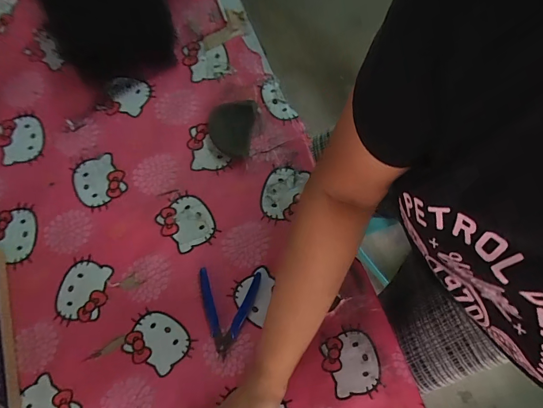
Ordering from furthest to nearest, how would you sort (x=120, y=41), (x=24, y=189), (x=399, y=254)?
1. (x=399, y=254)
2. (x=120, y=41)
3. (x=24, y=189)

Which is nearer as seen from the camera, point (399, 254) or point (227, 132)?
point (227, 132)

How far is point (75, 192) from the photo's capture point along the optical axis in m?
0.536

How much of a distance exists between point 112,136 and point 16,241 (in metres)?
0.203

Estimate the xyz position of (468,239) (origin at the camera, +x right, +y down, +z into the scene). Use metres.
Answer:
(0.150, 0.027, 0.262)

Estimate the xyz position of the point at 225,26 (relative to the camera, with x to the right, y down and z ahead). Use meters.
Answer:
(-0.077, -0.299, 0.600)

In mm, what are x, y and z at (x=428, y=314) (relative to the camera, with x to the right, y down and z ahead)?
(233, 164, 510)

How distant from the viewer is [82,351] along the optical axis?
484mm

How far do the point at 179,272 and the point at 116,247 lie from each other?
99 mm

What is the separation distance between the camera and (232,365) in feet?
1.549

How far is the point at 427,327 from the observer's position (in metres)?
0.507

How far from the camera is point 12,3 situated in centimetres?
61.2

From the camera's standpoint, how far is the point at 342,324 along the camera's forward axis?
1.549 feet

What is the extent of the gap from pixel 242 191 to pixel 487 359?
0.428 metres

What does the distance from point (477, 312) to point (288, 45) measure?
3.713ft

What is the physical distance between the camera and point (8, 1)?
613 mm

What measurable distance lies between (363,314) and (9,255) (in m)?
0.510

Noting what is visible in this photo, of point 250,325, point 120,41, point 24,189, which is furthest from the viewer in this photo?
point 120,41

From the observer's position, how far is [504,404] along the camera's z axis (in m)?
1.012

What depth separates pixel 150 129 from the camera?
0.557 m

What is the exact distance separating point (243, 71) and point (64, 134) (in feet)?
0.974

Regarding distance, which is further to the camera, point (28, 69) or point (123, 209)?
point (28, 69)
